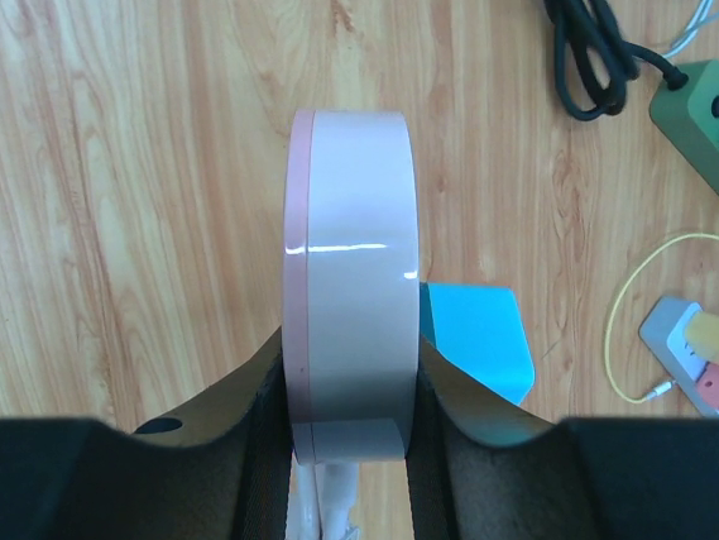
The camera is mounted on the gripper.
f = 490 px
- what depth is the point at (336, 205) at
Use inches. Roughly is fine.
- 4in
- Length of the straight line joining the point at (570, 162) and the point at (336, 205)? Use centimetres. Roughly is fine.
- 29cm
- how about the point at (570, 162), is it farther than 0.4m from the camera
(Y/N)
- N
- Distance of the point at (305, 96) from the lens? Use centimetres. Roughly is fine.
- 26cm
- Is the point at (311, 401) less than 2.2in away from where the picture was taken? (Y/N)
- N
